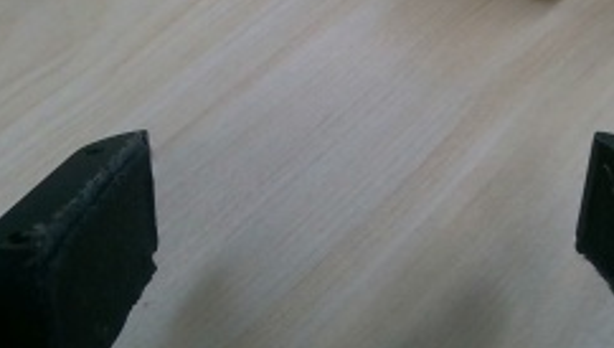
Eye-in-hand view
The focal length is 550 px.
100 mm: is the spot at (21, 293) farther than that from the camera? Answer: nope
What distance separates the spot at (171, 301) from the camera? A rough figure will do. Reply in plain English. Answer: 120 mm, roughly.
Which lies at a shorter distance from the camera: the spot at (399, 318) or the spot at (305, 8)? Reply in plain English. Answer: It's the spot at (399, 318).
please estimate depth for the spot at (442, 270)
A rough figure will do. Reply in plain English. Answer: Roughly 122 mm.
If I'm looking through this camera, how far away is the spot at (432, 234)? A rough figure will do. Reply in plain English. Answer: 125 mm or so.
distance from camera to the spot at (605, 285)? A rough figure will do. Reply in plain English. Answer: It's about 120 mm away.
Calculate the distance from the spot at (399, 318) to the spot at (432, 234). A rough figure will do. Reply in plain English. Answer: That's roughly 20 mm.
